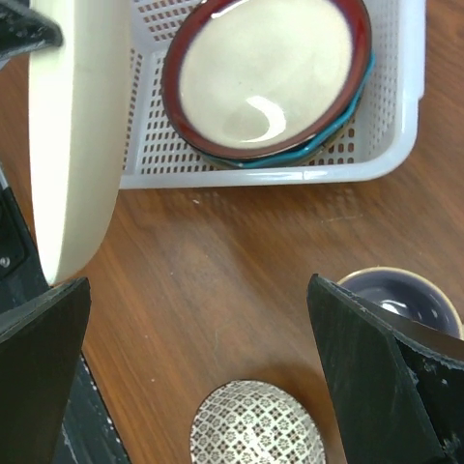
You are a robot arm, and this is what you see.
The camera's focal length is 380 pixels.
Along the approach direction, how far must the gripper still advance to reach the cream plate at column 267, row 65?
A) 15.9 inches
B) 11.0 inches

B) 11.0 inches

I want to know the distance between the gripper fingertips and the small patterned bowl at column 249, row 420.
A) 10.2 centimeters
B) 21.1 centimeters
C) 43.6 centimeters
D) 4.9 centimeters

B) 21.1 centimeters

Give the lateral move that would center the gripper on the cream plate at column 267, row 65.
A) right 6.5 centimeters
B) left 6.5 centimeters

A) right 6.5 centimeters

